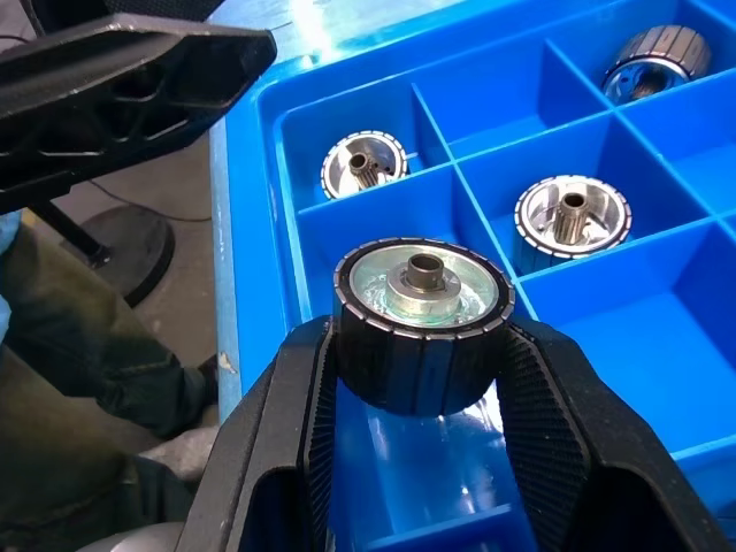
**What's the z-distance of the point at x=308, y=94 from the camera?**
176 mm.

**If I'm looking through this camera, how far away is the point at x=727, y=76?**
147 mm.

**Work out how far the point at x=91, y=251 is from the camera's viewpoint.**
1027 mm.

**Need depth of the point at x=543, y=179 from the camera.**
156 mm.

**Give me the range from the camera to the point at x=138, y=106.**
87 mm.

**Estimate the distance between the camera and the point at x=705, y=332.**
135 mm.

